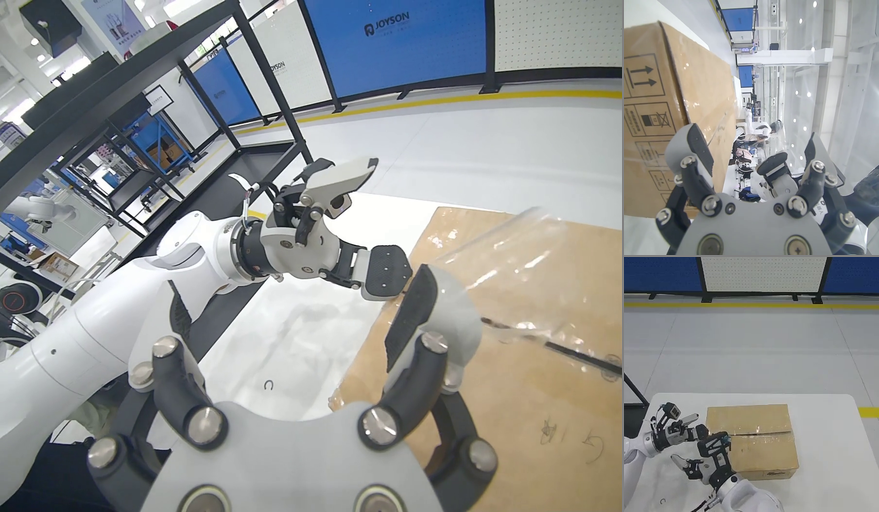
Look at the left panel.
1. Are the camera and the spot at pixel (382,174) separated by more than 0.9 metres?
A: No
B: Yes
B
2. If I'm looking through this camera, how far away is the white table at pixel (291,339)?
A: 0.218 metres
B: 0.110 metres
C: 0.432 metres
C
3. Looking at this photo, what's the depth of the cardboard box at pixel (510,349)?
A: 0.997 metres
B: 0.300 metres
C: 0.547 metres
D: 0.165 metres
D
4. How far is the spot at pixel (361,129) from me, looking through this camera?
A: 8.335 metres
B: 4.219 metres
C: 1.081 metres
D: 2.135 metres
D
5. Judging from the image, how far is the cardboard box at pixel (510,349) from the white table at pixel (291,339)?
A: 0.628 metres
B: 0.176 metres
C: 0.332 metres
C
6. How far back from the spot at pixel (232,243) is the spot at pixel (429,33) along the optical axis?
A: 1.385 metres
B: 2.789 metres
A
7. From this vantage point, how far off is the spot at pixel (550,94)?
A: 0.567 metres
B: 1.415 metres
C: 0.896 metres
B
